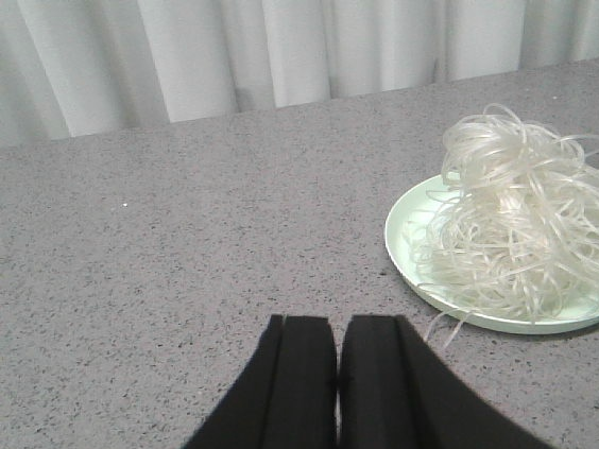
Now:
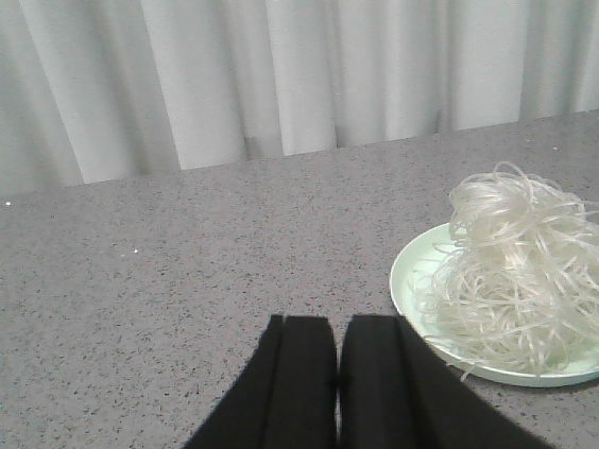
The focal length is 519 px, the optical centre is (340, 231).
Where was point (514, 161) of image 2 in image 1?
[510, 108]
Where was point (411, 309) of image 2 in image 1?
[406, 259]
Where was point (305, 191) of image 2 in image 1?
[298, 143]
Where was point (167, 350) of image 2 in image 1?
[159, 303]
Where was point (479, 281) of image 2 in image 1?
[474, 229]
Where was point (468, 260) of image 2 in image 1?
[463, 207]
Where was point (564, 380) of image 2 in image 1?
[559, 327]
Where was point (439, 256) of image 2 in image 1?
[434, 206]
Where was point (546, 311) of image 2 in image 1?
[541, 254]
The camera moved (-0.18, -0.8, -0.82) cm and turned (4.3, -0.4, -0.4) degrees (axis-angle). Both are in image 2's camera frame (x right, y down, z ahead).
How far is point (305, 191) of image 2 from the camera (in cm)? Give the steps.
In image 1: (298, 143)
Lens distortion: small
Corrected for the turn = (298, 143) rotated by (-4.3, 0.4, 0.4) degrees = (303, 182)
Disparity in y = 182 - 191 = -9 px, too small to triangulate
Depth ≈ 57.9 cm
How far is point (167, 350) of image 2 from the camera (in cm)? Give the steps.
In image 1: (159, 303)
Lens distortion: small
Corrected for the turn = (159, 303) rotated by (-4.3, 0.4, 0.4) degrees = (160, 342)
Disparity in y = 342 - 350 = -8 px, too small to triangulate
Depth ≈ 38.4 cm
